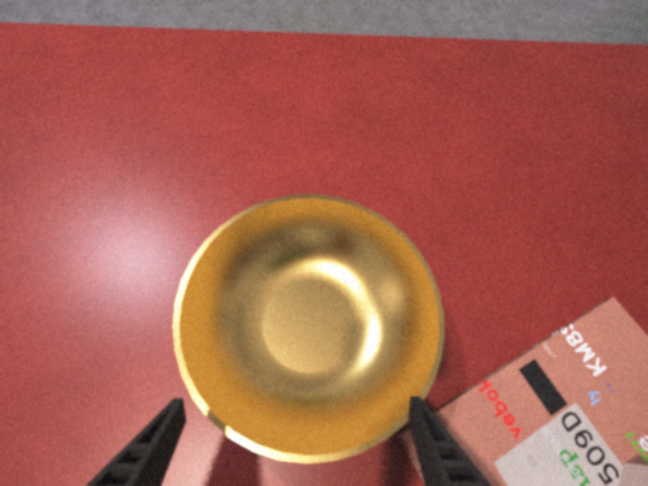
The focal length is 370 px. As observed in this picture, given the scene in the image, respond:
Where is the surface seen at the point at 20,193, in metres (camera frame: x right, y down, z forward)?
(-0.217, -0.036, 0.265)

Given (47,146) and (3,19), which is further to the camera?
(3,19)

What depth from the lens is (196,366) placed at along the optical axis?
19.4cm

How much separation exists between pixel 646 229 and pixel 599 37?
200.4cm

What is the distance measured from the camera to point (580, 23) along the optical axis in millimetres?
1763

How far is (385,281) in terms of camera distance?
0.790 feet

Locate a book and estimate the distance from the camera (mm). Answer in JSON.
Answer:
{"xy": [558, 408], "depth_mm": 221}

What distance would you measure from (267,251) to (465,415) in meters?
0.15

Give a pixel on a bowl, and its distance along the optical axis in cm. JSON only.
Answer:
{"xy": [308, 328], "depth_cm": 23.5}

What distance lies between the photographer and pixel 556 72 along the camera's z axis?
0.37m

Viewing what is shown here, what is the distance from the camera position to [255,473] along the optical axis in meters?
0.20

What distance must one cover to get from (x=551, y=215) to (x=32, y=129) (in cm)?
41.3

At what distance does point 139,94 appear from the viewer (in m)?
0.31

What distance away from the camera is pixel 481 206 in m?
0.29

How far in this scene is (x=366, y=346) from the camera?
23.3cm

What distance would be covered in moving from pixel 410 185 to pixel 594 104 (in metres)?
0.21

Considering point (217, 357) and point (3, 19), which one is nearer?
point (217, 357)

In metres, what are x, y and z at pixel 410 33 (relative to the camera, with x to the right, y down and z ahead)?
(0.382, -0.924, 1.630)

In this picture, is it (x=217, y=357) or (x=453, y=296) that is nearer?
(x=217, y=357)
